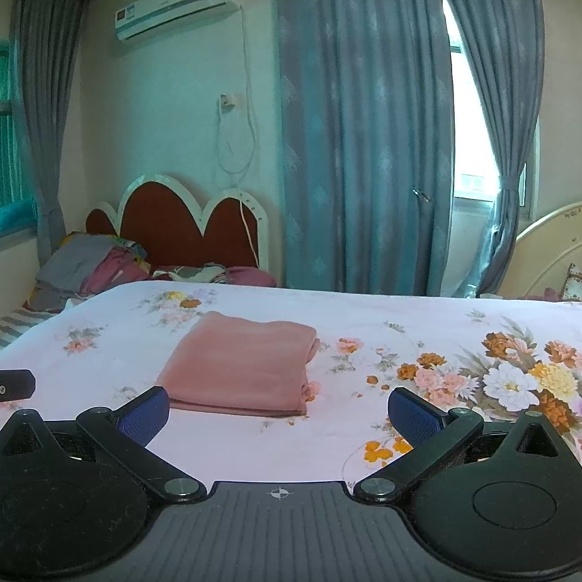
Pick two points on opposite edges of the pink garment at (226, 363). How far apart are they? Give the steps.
Real size ≈ 23.4 cm
Endpoints: (170, 356), (306, 374)
Size in the image = √((306 − 170)² + (374 − 356)²) = 137 px
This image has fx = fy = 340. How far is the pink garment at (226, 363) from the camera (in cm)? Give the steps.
Distance from the camera = focal length × real size ÷ size in the image = 340 × 23.4 ÷ 137 = 58.1 cm
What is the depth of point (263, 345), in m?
0.61
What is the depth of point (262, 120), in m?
1.59
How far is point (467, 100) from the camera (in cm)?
118.0
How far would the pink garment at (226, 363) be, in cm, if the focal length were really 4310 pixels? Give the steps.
Distance from the camera = focal length × real size ÷ size in the image = 4310 × 23.4 ÷ 137 = 736.2 cm
